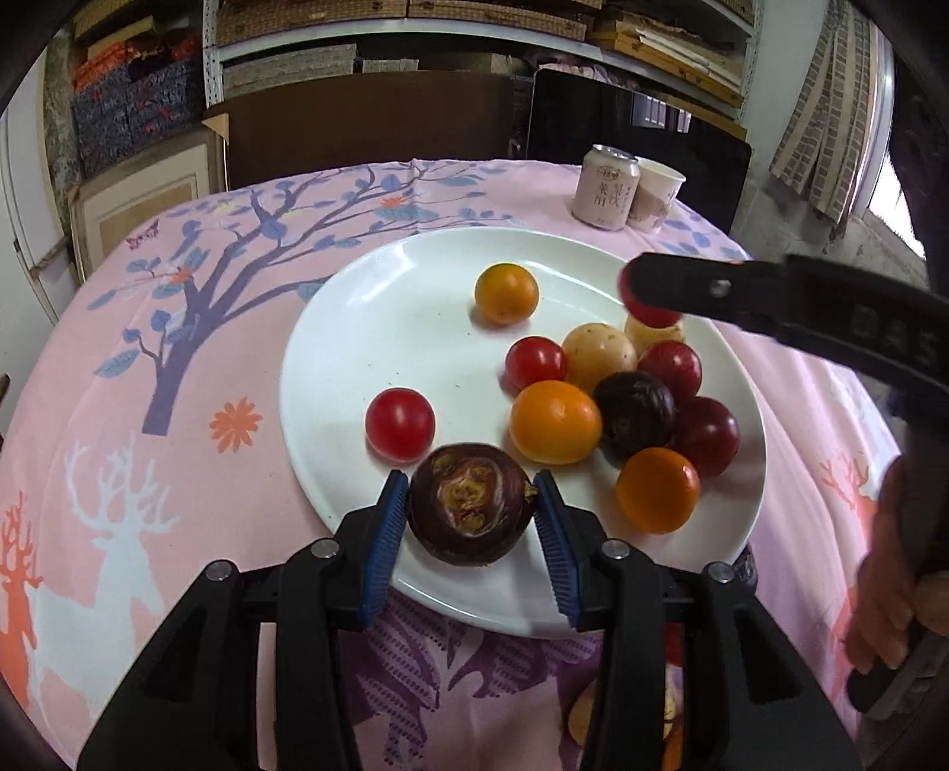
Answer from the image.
1. Looking at the picture, would you say the dark purple fruit seen at (473, 496) is left or right of the cloth seen at (199, 338)?
Right
2. Is the dark purple fruit seen at (473, 496) less wide than 5.4 cm? True or false?
True
3. Assuming the camera doesn't move, which way should the paper cup be pushed sideways so it sits in the horizontal centre of the image?
Left
4. In terms of the image's left and right, which way does the cloth seen at (199, 338) go to reach the white oval plate seen at (390, 322)?
Right
5. If the robot picked up the paper cup and carried it to the dark purple fruit seen at (473, 496), would that object end up farther from the camera or closer to it than where it started?
Closer
6. With the white oval plate seen at (390, 322) as the fixed target, is the dark purple fruit seen at (473, 496) moved down or up in the image?
Up
